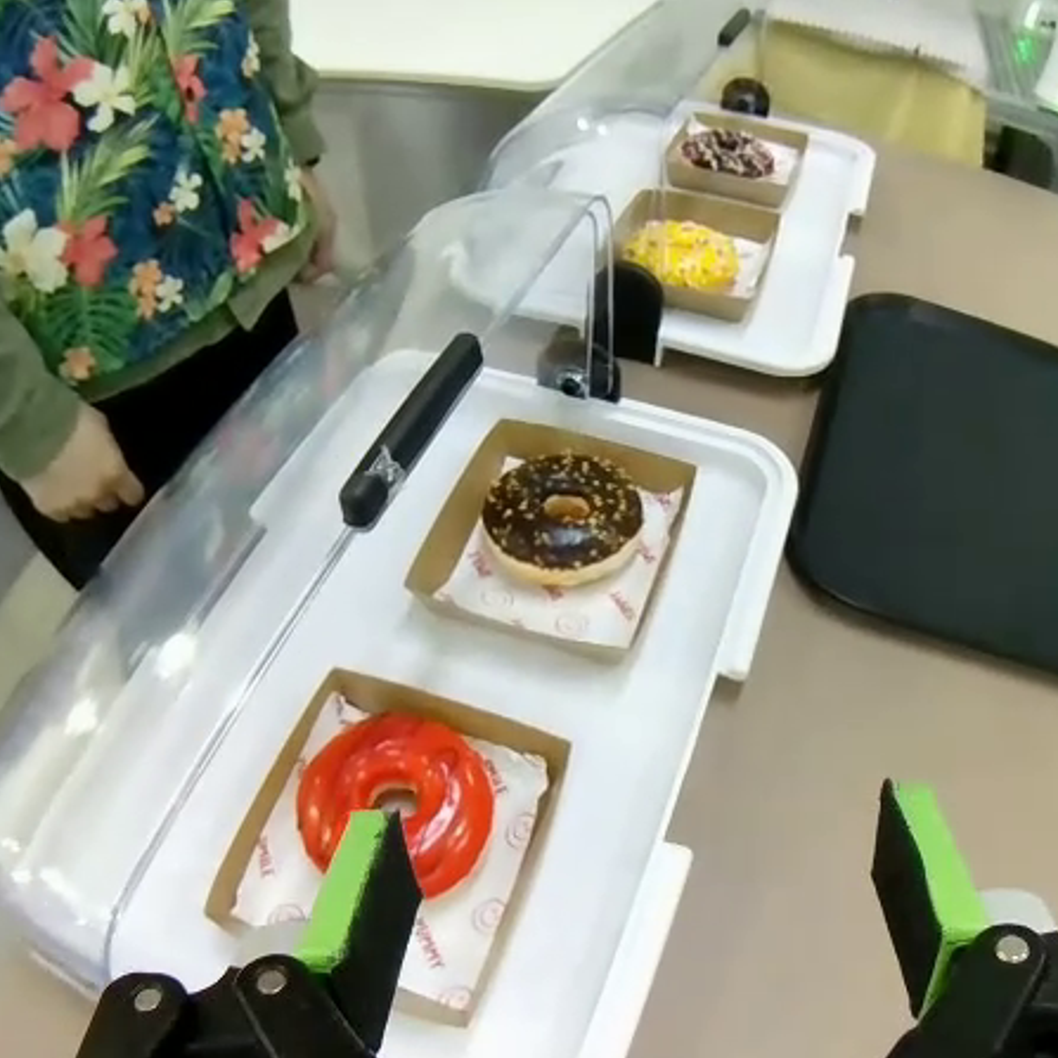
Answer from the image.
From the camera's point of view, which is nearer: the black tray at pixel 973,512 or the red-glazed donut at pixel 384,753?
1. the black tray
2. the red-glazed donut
2. the red-glazed donut
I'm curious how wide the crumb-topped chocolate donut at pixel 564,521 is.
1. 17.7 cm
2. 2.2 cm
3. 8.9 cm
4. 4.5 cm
3. 8.9 cm
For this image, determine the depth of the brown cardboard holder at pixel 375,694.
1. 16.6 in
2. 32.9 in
1. 16.6 in
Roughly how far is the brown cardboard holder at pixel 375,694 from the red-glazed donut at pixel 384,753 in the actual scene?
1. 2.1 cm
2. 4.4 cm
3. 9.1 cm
2. 4.4 cm
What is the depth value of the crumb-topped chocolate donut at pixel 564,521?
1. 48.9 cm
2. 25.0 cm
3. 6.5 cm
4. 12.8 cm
1. 48.9 cm
